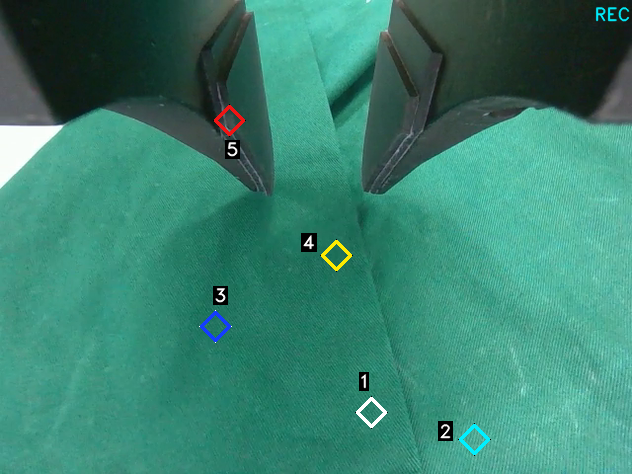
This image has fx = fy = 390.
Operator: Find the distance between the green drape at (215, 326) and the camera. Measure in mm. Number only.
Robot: 137
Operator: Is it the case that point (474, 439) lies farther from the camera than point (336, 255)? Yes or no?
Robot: No
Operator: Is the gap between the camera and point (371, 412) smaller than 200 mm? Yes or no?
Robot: Yes
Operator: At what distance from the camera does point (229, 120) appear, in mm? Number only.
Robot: 83
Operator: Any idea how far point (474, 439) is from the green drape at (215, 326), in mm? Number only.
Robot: 90
